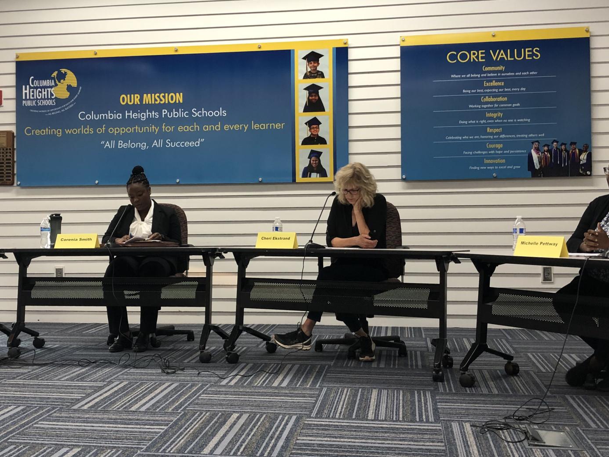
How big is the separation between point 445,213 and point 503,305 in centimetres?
179

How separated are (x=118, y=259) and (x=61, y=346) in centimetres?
72

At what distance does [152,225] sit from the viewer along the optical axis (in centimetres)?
374

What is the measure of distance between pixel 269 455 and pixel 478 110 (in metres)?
3.48

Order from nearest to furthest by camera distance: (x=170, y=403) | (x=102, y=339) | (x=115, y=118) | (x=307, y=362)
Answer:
(x=170, y=403) < (x=307, y=362) < (x=102, y=339) < (x=115, y=118)

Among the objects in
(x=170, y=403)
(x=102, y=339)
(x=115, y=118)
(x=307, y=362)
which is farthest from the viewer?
(x=115, y=118)

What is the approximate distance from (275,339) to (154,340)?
34.3 inches

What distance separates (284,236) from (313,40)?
7.15 feet

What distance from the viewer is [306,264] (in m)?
4.76

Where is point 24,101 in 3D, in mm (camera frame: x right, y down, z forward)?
(-2358, -1069, 4918)

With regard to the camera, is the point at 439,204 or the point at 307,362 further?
the point at 439,204

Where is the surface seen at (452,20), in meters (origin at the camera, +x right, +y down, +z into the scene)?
(1.15, -1.62, 4.70)

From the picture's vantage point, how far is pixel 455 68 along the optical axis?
4.65 m

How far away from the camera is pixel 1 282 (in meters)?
4.94

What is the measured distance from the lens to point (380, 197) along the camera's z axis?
3.50 meters

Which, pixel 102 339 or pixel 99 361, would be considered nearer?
pixel 99 361

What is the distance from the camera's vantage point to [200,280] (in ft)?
11.3

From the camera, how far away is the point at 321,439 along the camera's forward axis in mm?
2052

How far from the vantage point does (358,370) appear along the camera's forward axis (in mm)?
3147

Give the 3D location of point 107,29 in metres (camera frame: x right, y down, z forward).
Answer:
(-1.65, -1.66, 4.91)

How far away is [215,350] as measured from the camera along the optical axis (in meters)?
3.61

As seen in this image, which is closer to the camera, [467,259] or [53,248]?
[53,248]

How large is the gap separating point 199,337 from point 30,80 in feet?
8.72
